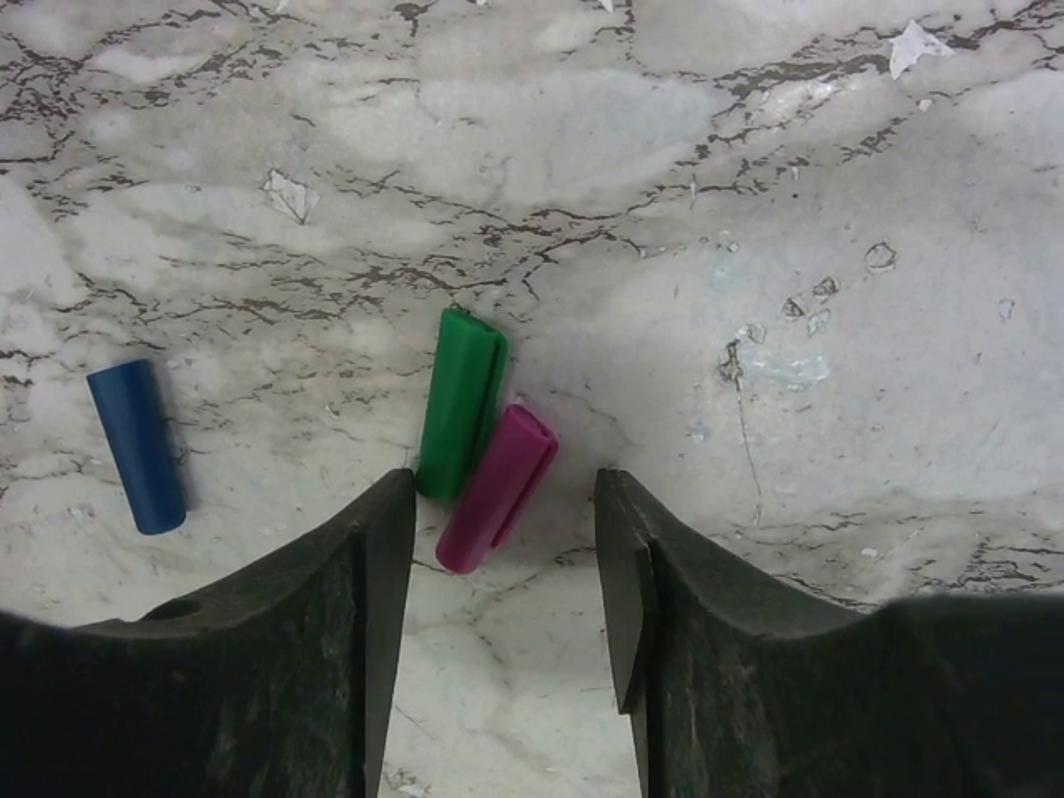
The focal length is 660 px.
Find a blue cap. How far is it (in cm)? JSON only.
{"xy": [138, 446], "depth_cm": 14.6}
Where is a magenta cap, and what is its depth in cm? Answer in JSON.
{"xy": [496, 486], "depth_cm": 14.1}
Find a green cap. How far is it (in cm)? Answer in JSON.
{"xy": [461, 401], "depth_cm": 13.7}
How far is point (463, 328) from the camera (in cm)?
13.3
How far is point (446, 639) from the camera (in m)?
0.169
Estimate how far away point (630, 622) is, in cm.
10.1
